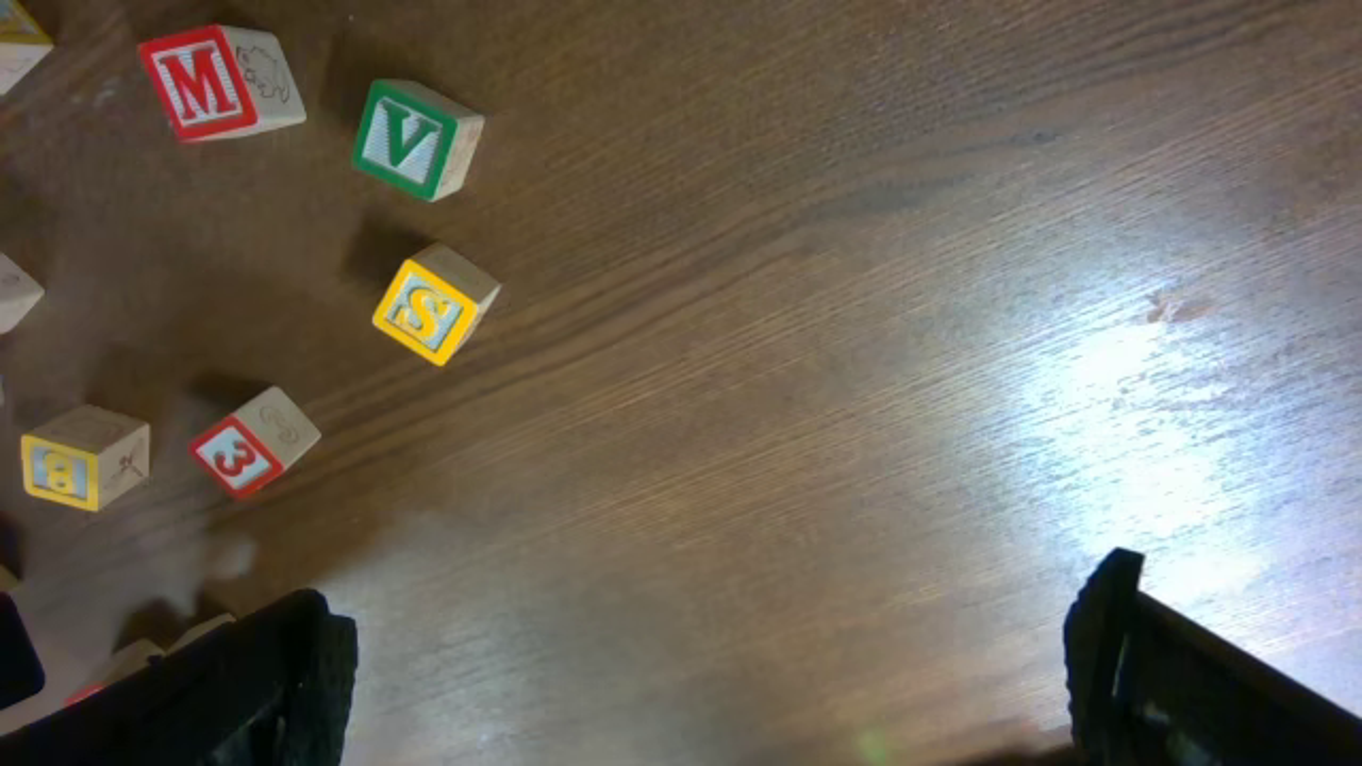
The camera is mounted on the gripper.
(1) Which is safer from a crop that removes the bottom part of the photo, the green-faced cube located at (418, 130) or the yellow-faced cube located at (441, 294)?
Solution: the green-faced cube
(2) To bring the green-faced cube located at (418, 130) to the middle of the view, should the viewport pan left or right?
Solution: left
